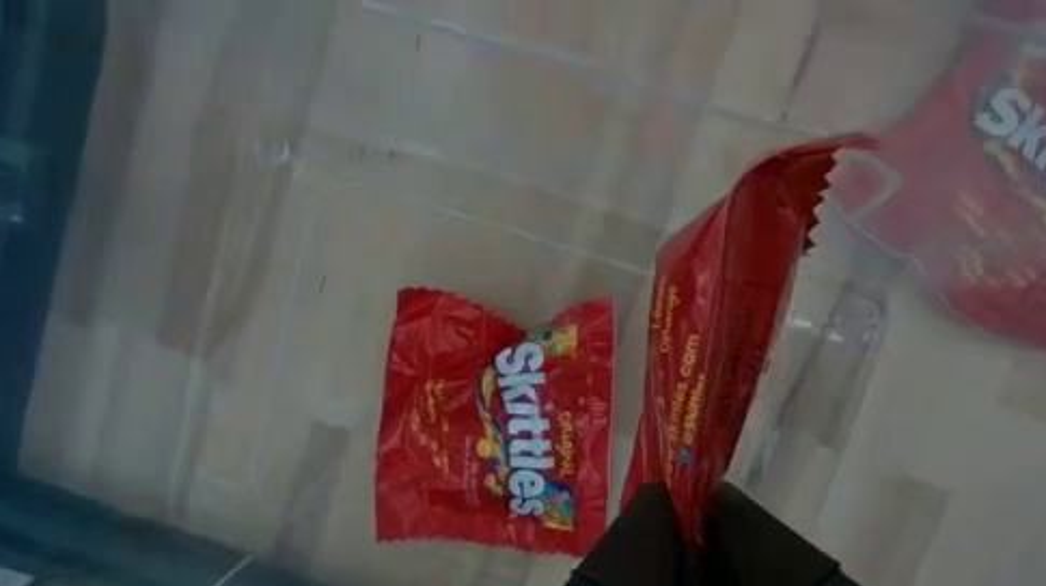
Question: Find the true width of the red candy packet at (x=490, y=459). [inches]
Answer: 2.7

